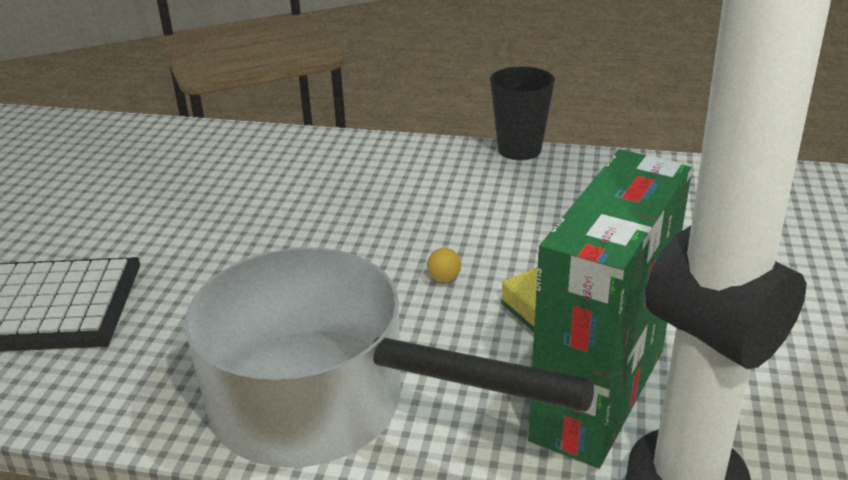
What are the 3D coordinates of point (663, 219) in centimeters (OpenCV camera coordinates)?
(17.5, -1.5, 64.8)

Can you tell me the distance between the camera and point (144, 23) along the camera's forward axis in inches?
149.22

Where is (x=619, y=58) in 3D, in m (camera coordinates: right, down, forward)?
(0.770, -0.715, 3.495)

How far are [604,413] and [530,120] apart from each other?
0.49 meters

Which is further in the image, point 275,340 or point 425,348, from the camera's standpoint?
point 275,340

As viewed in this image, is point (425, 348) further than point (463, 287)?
No

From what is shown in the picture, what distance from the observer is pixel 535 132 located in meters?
1.08

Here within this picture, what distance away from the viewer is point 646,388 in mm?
759

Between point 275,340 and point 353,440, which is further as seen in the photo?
point 275,340

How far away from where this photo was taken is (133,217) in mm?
1012

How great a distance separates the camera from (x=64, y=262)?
91.0cm

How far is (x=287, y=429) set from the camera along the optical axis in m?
0.67

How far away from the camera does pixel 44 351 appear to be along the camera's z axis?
820 mm

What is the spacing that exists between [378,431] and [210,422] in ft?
0.45

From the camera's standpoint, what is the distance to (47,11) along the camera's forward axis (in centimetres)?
361.7

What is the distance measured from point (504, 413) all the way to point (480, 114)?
244.6cm

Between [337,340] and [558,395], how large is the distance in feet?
0.93
